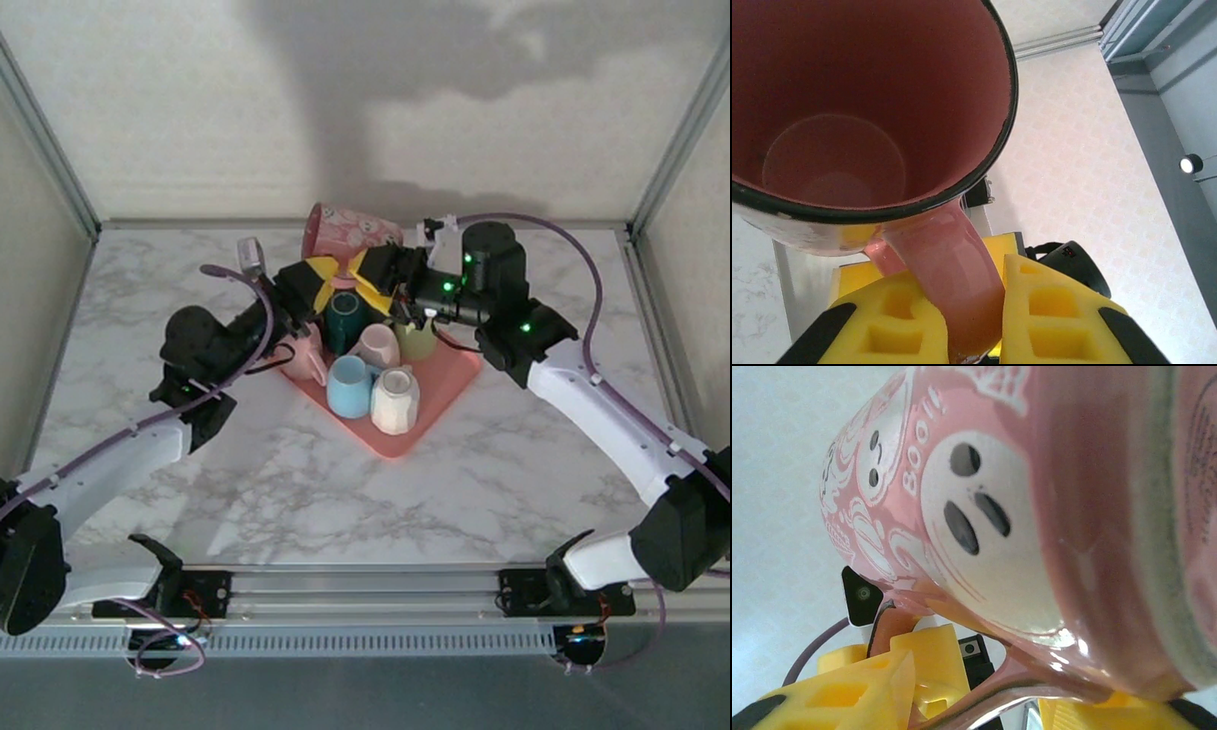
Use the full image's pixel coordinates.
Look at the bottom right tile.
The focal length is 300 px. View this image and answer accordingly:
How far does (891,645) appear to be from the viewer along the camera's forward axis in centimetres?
10.8

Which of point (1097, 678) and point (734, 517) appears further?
point (734, 517)

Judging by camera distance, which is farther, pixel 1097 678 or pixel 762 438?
pixel 762 438

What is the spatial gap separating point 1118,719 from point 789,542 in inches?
22.45

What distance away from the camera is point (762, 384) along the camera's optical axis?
1.454 ft

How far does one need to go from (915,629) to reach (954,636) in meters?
0.02

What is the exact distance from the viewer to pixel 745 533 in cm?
47.2

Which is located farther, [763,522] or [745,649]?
[763,522]

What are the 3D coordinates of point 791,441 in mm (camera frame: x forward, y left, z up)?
(521, 323, 194)

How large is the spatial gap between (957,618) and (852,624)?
4.95 inches

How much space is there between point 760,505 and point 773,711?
546 mm

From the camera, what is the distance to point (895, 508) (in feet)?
0.25

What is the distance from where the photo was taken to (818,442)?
0.55 meters

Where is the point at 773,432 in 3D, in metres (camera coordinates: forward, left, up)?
(0.497, 0.338, 0.199)

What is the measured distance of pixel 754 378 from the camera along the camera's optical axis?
429 millimetres

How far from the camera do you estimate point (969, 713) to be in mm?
77

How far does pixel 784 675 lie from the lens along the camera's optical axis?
46.5cm
